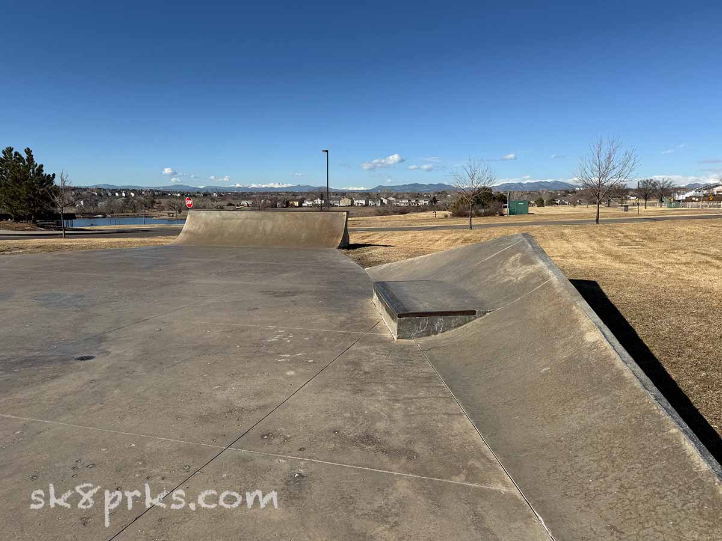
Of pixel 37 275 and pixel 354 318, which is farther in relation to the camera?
pixel 37 275

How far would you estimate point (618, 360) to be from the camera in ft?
10.7

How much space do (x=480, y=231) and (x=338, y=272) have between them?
13.0m

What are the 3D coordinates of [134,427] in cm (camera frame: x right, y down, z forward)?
(-163, 113, 320)

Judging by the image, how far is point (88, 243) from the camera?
21.5 meters

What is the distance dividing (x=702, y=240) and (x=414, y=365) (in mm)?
11193

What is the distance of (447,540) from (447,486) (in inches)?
16.3

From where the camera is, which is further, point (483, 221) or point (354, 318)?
point (483, 221)

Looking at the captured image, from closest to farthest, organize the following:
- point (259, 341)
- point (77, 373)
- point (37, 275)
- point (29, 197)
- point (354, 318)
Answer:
1. point (77, 373)
2. point (259, 341)
3. point (354, 318)
4. point (37, 275)
5. point (29, 197)

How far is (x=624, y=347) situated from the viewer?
171 inches

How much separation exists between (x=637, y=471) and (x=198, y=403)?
3.04 metres

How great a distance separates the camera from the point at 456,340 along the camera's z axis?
507 centimetres

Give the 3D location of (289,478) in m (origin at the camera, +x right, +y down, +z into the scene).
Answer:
(-0.42, 1.22, 2.62)

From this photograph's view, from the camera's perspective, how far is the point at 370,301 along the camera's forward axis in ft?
24.2

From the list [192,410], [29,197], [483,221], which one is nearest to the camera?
[192,410]

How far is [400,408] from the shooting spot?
3.50 m

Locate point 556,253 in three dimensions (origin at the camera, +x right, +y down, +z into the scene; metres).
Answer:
(5.39, -0.47, 12.29)

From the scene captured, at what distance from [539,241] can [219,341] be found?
43.1 ft

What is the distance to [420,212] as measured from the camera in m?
63.6

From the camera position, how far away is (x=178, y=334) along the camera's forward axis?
5465 mm

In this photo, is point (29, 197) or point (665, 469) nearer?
point (665, 469)

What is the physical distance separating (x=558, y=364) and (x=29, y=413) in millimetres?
4181

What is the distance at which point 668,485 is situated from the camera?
7.49 ft
